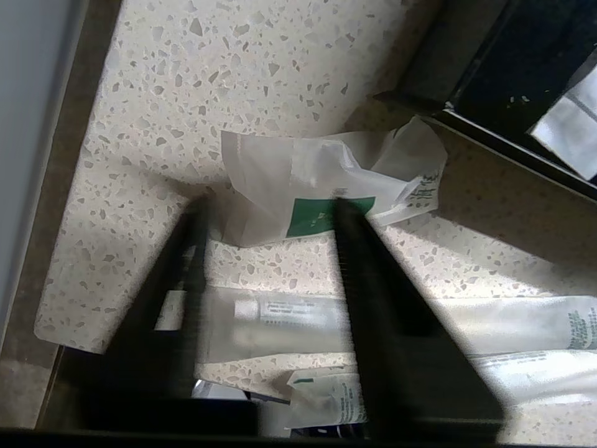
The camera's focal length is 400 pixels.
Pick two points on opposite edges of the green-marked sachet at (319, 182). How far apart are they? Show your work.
Real span ≈ 8.6 cm
Edges: (215, 191), (442, 173)
Span in pixels = sqrt((442 - 215)^2 + (191 - 173)^2) = 228 px
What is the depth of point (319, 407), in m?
0.193
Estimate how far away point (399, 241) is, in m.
0.185
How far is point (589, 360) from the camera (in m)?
0.218
